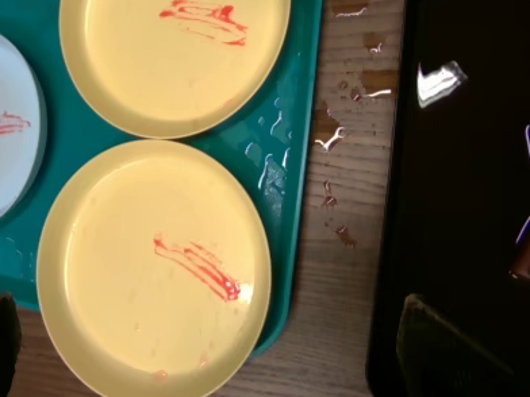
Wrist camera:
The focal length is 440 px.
The off-center distance of the plate at 154,259 from the gripper centerline is 40 millimetres to the left.
Judging by eye, the plate at 154,259 is 326 millimetres from the camera.
